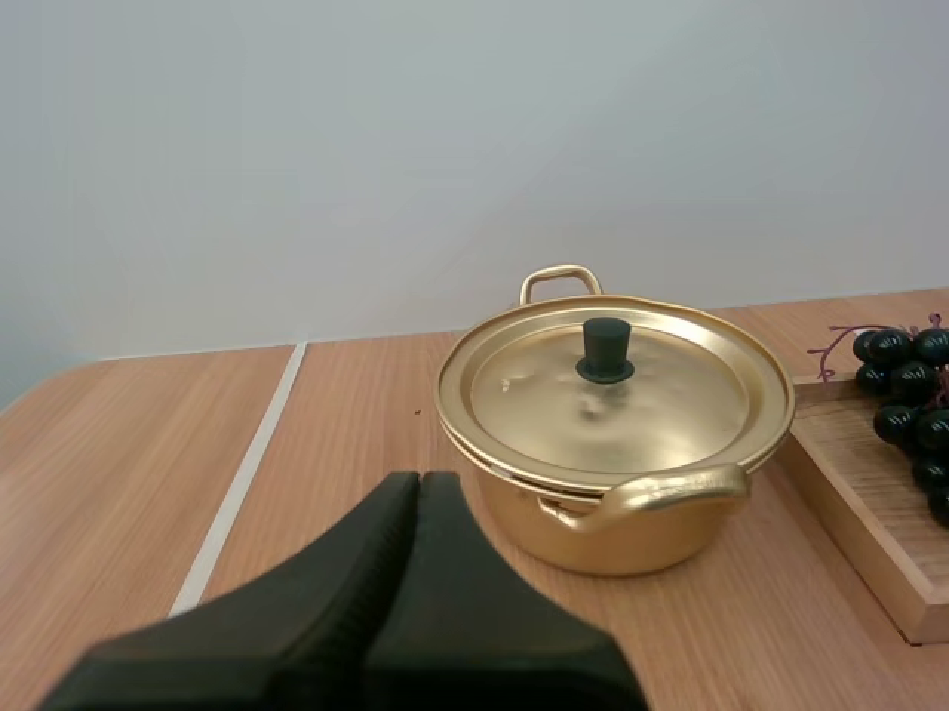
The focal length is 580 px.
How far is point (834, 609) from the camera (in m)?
0.244
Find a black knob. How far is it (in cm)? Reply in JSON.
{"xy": [604, 363], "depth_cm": 26.9}
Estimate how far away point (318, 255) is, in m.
0.456
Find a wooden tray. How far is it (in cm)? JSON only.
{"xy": [851, 477], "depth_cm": 29.9}
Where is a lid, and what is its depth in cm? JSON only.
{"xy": [598, 391], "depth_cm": 26.5}
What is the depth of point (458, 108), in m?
0.404
